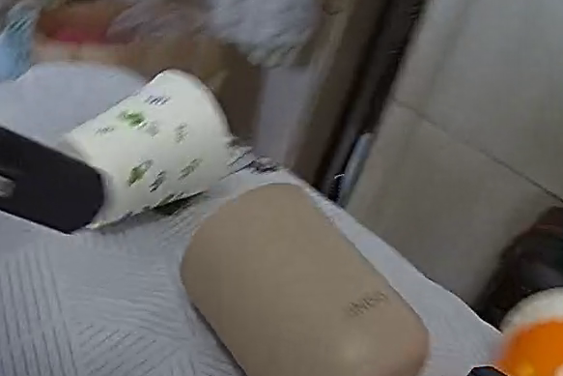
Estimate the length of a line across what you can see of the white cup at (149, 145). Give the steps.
Actual size ≈ 6.4 cm
Edges: (133, 95), (168, 204)
Size in the image = √((168 − 133)² + (204 − 95)²) = 114 px
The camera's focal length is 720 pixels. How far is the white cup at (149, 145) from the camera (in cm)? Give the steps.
Distance from the camera = focal length × actual size ÷ size in the image = 720 × 6.4 ÷ 114 = 40.4 cm
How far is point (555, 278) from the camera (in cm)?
80.6
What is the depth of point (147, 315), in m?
0.356
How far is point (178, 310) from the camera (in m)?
0.365
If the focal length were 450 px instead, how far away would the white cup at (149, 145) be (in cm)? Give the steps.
Distance from the camera = focal length × actual size ÷ size in the image = 450 × 6.4 ÷ 114 = 25.3 cm
